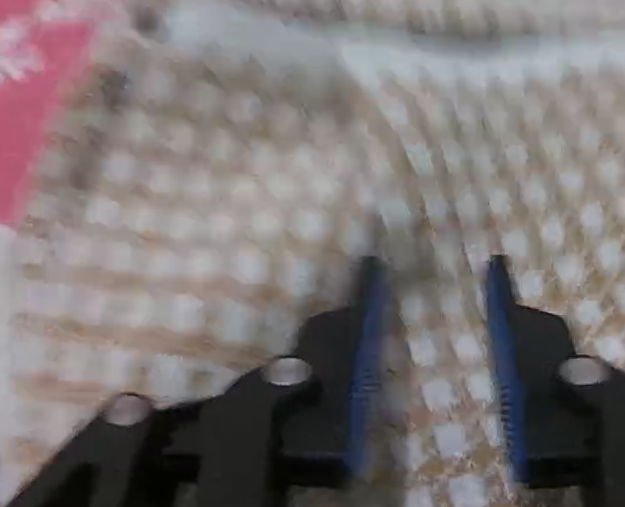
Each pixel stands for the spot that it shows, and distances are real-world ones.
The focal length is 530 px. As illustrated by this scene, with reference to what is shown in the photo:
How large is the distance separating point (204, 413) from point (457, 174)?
0.099m

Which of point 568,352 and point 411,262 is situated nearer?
point 568,352

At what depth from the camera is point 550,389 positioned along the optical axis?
8.0cm

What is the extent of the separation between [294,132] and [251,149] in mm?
13

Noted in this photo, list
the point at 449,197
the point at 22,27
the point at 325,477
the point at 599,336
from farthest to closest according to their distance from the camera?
the point at 22,27
the point at 449,197
the point at 599,336
the point at 325,477

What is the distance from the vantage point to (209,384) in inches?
4.88

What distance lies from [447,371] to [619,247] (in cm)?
6.1

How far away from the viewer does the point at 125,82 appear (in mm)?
156

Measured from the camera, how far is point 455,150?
149 millimetres

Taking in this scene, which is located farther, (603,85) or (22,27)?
(22,27)

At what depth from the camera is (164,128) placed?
15.2 centimetres

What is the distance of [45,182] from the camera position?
0.482 feet

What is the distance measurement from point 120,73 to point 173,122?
2.7 cm

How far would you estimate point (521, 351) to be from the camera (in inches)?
3.56

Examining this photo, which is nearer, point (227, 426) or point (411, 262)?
point (227, 426)

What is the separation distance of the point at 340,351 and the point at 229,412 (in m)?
0.023

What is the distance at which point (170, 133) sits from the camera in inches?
5.98

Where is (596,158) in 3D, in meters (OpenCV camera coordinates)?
(0.085, -0.027, 0.142)

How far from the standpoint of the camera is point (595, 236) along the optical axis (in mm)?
134

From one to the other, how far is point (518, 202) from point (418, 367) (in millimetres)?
56

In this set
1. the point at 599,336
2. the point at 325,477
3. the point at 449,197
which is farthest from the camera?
the point at 449,197

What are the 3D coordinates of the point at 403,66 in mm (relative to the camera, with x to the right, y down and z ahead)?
(28, -59, 159)

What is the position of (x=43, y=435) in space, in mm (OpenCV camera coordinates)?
(-69, 48, 117)
